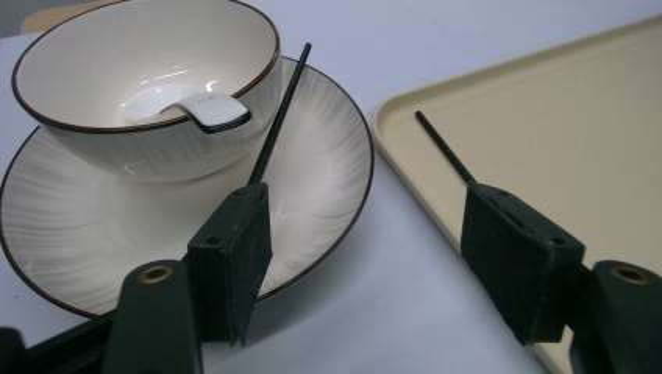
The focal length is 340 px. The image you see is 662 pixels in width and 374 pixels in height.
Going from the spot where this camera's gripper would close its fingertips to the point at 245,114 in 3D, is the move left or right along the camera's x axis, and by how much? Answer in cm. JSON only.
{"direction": "left", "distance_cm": 3.8}

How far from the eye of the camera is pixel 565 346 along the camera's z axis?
0.15 metres

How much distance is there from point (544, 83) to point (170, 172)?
0.28 m

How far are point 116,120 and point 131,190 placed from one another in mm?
39

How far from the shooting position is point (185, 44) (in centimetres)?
19.8

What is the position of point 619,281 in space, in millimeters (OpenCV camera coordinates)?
(51, 17, 60)

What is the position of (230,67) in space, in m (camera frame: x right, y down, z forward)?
(-0.060, -0.071, 0.201)

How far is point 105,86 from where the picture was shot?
181mm

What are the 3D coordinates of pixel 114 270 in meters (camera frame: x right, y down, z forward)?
(-0.101, 0.039, 0.157)

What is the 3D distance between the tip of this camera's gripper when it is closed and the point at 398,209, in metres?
0.09

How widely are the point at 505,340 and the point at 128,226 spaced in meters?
0.19

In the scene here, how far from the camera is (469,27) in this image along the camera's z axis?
0.32 metres

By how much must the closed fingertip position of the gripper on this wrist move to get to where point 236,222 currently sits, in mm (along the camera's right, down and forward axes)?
(-31, 0, -36)

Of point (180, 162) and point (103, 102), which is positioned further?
point (103, 102)

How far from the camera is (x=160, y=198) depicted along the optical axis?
186 mm

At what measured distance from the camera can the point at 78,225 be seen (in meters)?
0.17

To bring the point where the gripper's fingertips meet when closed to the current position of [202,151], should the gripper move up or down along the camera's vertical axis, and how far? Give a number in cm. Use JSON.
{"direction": "up", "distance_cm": 2.3}

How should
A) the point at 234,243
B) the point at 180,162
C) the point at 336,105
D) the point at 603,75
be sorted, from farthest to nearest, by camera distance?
the point at 603,75
the point at 336,105
the point at 180,162
the point at 234,243

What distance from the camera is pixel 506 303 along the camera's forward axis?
0.08 m

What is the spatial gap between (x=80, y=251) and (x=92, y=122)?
0.07 meters

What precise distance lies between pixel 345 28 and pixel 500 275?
287 mm

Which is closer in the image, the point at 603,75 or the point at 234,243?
the point at 234,243

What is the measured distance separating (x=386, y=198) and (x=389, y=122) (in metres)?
0.06

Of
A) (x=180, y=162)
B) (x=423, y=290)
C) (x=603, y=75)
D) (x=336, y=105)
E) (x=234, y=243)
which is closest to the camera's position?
(x=234, y=243)

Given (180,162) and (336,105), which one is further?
(336,105)

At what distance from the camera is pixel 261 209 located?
0.09 meters

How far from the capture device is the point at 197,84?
20.4cm
